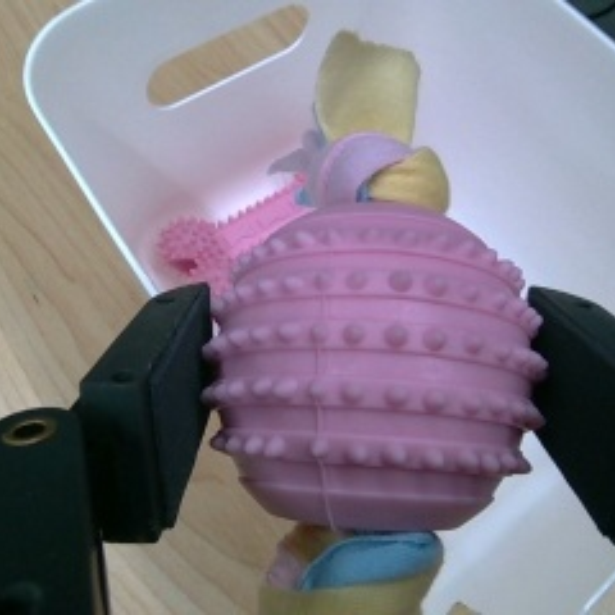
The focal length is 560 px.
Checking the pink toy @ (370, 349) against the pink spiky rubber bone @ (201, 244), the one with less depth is the pink toy.
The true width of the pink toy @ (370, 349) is 2 in.
